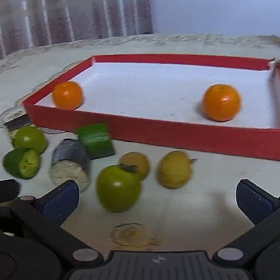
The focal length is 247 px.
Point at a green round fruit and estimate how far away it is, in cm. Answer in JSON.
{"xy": [118, 188], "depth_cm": 15.9}
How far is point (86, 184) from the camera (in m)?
0.190
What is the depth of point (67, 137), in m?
0.261
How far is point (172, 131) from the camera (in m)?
0.218
